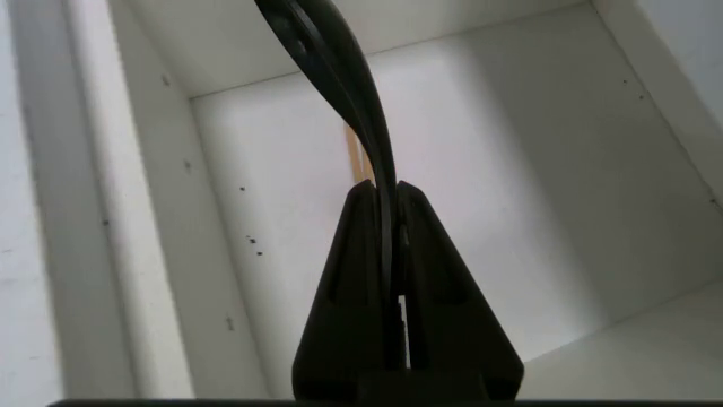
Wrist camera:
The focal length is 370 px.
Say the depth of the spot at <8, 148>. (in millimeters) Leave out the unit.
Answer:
114
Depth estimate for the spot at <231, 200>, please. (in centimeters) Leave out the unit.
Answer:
28.3
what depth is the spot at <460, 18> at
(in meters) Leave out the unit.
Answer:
0.310
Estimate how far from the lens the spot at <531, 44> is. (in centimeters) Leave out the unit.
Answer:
31.8
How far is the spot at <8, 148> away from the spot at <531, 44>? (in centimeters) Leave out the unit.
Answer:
35.4
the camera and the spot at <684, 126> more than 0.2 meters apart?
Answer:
Yes.
